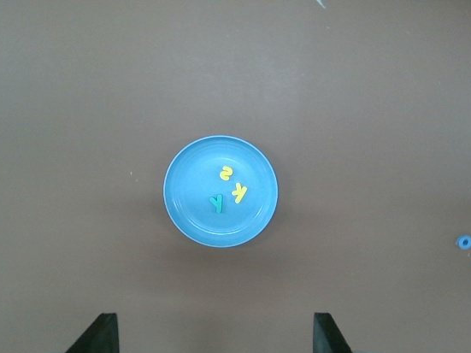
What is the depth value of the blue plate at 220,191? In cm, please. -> 59.3 cm
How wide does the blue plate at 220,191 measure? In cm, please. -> 19.8 cm
